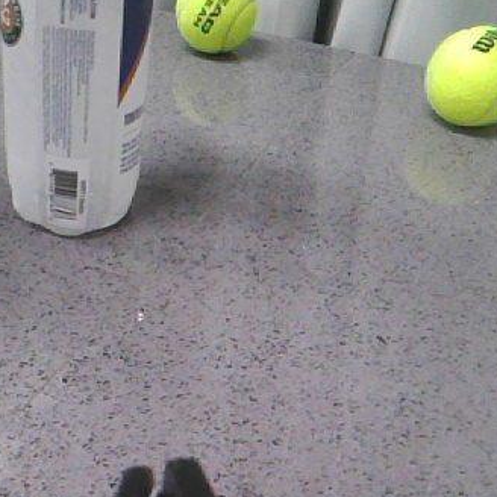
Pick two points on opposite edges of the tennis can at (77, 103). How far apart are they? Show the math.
Real size ~ 6.2 cm
Edge pixels: (3, 103), (143, 103)
Size in the image = 143 - 3 = 140 px
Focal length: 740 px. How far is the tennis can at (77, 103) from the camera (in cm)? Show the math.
Distance from the camera = focal length * real size / size in the image = 740 * 6.2 / 140 = 32.8 cm
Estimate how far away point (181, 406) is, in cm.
30.2
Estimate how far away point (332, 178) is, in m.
0.455
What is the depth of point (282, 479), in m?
0.277
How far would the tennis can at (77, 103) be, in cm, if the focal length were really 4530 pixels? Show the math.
Distance from the camera = focal length * real size / size in the image = 4530 * 6.2 / 140 = 200.6 cm
